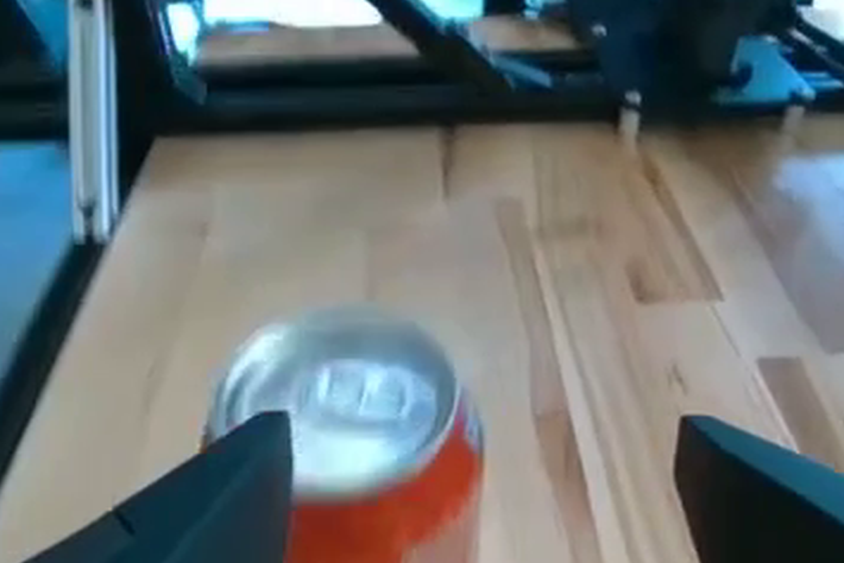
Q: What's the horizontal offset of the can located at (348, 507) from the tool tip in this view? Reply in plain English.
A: Measured sideways from the fingers, the position of the can located at (348, 507) is 2.7 centimeters to the left.
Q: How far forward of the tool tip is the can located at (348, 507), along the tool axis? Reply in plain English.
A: The remaining forward travel before the fingers are even with the can located at (348, 507) is 3.4 centimeters.
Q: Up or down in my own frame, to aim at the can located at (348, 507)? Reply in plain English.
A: Judging by the wrist camera, the tool tip reaches alignment with the can located at (348, 507) by moving down.
